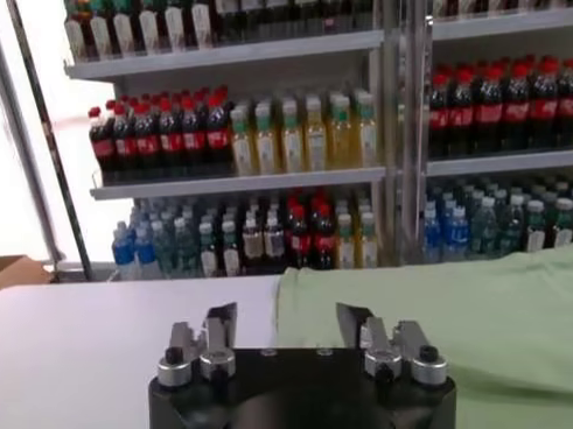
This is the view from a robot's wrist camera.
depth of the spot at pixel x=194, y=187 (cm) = 111.8
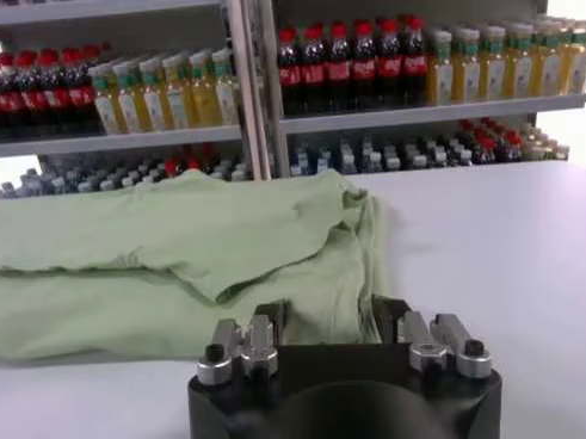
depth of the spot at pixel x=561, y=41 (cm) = 100.8
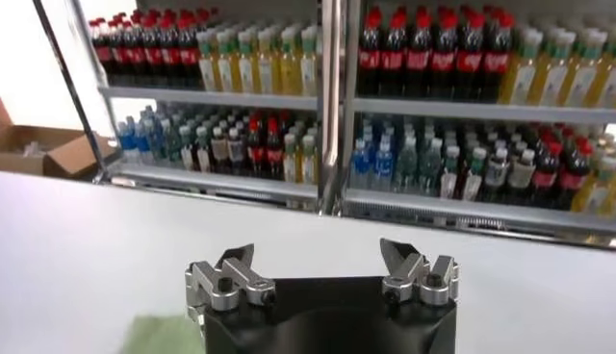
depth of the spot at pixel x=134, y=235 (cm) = 36.0
